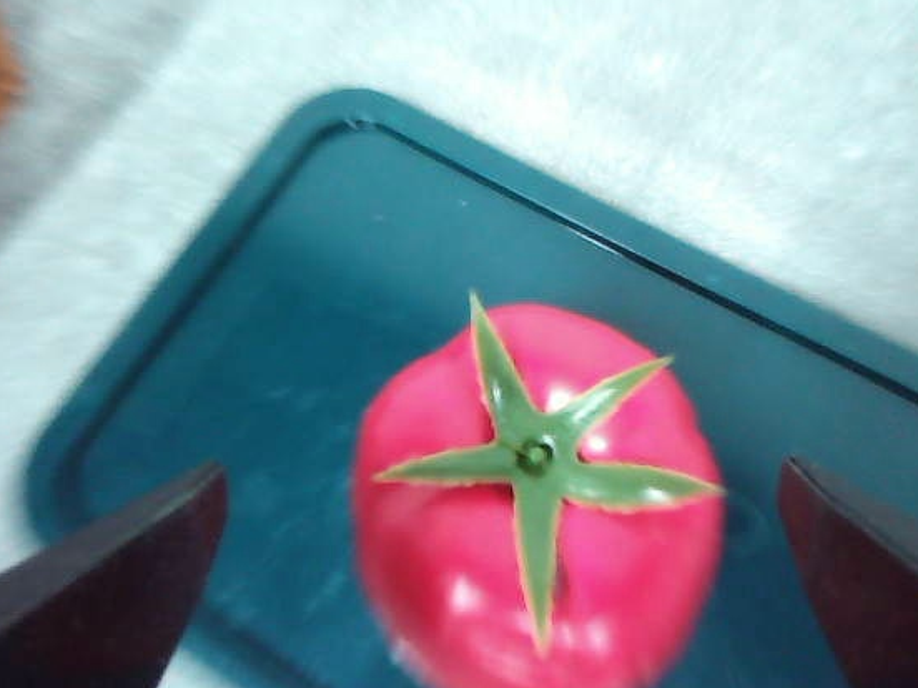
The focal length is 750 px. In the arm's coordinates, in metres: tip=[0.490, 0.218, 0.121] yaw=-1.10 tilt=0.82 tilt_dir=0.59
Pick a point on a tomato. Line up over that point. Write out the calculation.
Tomato: pixel (537, 520)
Where the gripper would land: (512, 492)
Error right in the image ≈ 0.004 m
Error up in the image ≈ -0.005 m
Image right, in the arm's axes = (cos(yaw), sin(yaw)) = (cos(-1.10), sin(-1.10)) = (0.454, -0.891)
Image up, in the arm's axes = (-sin(yaw), cos(yaw)) = (0.891, 0.454)
Move = error right × image right + error up × image up = 0.004 × (0.454, -0.891) + (-0.005) × (0.891, 0.454) = (-0.003, -0.006) m
Target = tip + move = (0.490, 0.218) + (-0.003, -0.006) = (0.487, 0.212) m
Distance to move = √((-0.003)² + (-0.006)²) = 0.007 m
Already lined up (within 0.02 m)? 0.007 < 0.02, so yes
